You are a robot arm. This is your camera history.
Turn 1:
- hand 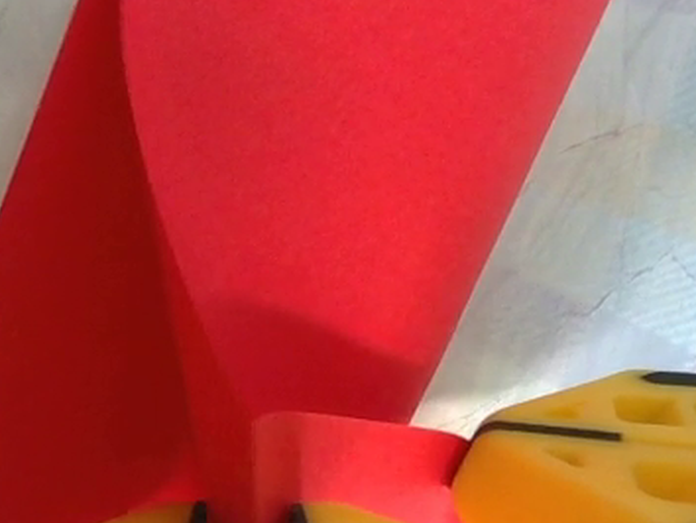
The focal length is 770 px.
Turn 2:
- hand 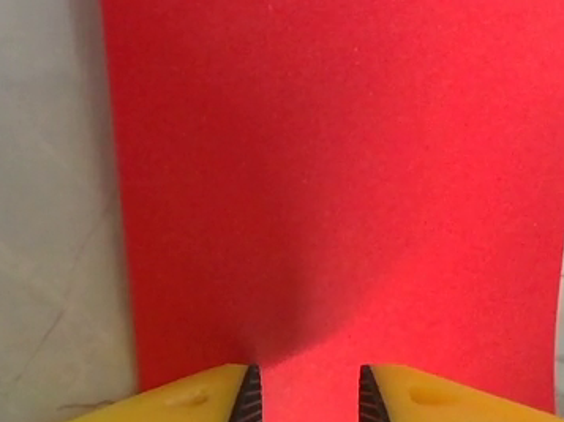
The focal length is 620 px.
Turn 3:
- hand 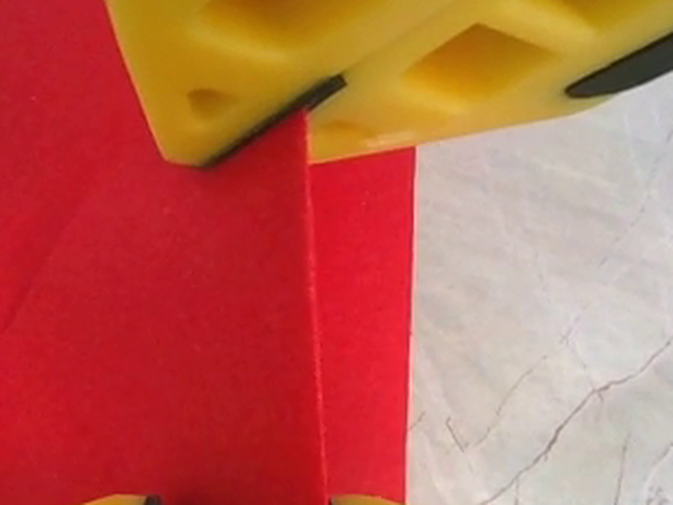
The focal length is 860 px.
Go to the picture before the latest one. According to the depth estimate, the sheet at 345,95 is 3 inches from the camera.
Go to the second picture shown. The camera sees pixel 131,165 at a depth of 3 inches.
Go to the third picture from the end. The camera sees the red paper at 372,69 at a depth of 4 inches.
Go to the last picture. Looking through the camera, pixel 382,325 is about 5 inches away.
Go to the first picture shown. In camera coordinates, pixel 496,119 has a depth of 5 inches.
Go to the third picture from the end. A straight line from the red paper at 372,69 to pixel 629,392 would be 3 inches long.
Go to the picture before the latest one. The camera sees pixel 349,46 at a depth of 3 inches.
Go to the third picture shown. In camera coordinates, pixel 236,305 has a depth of 3 inches.
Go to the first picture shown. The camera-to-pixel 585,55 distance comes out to 6 inches.
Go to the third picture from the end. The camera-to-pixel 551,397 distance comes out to 6 inches.
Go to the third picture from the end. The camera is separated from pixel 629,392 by 6 inches.
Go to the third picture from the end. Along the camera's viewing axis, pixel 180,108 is 3 inches out.
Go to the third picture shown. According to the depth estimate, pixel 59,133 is 5 inches from the camera.
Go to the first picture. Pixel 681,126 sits 8 inches from the camera.
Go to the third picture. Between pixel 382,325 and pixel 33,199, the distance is 2 inches.
